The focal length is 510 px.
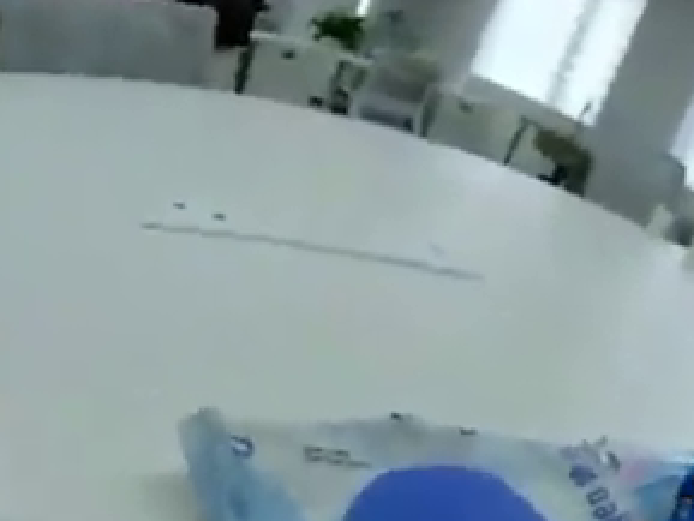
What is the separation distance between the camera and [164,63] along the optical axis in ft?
3.019

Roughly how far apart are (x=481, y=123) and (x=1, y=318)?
10.964 ft

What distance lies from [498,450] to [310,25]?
3660 mm

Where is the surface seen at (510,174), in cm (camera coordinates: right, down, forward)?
(33.5, -19.0, 101.8)

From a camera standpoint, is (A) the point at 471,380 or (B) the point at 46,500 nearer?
(B) the point at 46,500

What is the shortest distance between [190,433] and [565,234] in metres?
0.706

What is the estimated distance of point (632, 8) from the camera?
2622 millimetres

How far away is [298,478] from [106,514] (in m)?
0.074

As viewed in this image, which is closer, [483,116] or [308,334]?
[308,334]

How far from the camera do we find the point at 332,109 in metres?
3.105

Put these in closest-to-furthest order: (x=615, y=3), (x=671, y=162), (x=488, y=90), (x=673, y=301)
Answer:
(x=673, y=301), (x=671, y=162), (x=615, y=3), (x=488, y=90)

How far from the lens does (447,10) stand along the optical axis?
461.3 cm

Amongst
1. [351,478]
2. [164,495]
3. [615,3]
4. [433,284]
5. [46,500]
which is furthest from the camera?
[615,3]

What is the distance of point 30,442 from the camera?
0.165 metres

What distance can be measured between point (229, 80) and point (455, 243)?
2585 millimetres

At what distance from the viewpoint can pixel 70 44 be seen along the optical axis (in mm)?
822

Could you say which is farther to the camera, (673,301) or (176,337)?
(673,301)

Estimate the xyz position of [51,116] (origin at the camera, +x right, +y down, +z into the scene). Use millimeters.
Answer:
(-355, -198, 540)

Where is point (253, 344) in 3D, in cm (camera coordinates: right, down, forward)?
(-5.0, 4.4, 26.6)

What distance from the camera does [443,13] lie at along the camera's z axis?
4.679 meters

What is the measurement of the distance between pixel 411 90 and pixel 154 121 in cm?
269.7

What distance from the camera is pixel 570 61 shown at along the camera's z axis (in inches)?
123.62

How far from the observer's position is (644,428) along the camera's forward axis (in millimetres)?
324
